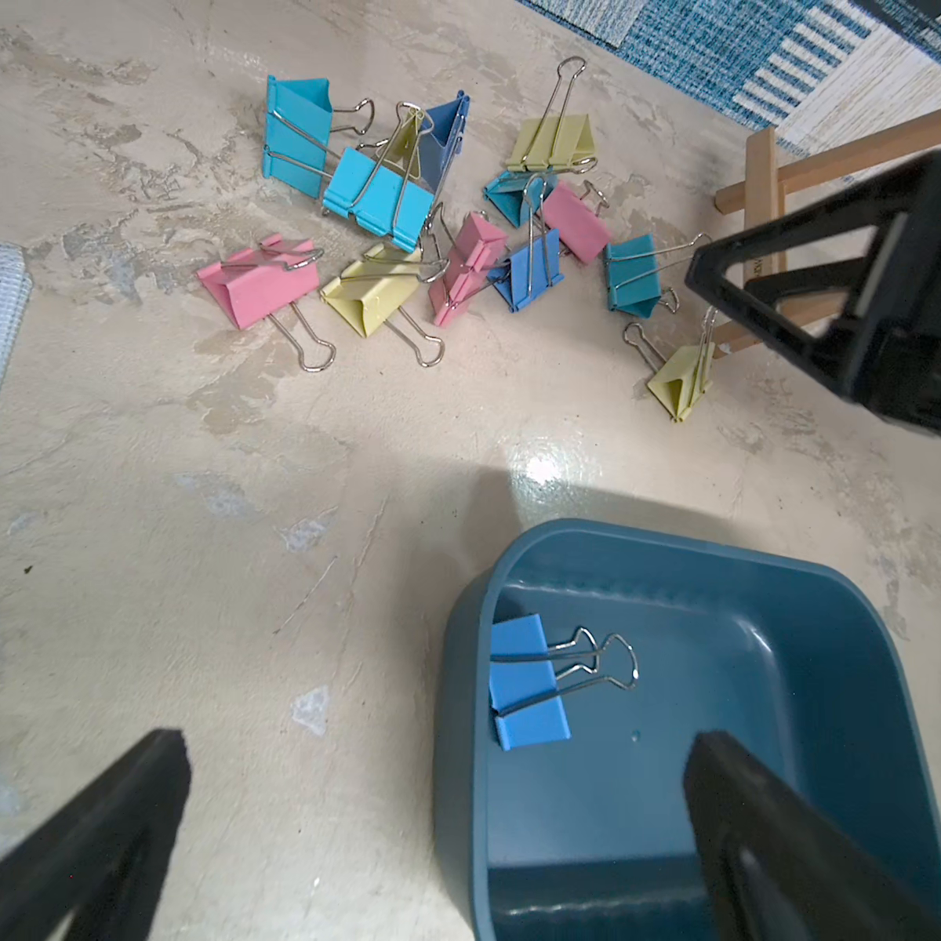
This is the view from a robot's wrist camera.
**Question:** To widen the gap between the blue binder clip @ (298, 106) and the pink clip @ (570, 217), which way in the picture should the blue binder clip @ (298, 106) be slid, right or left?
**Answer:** Left

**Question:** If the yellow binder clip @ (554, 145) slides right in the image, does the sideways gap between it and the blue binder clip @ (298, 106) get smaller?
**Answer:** No

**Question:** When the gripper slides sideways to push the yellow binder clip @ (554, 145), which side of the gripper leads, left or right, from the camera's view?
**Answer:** Right

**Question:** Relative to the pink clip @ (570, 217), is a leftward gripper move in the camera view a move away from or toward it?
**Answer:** Away from

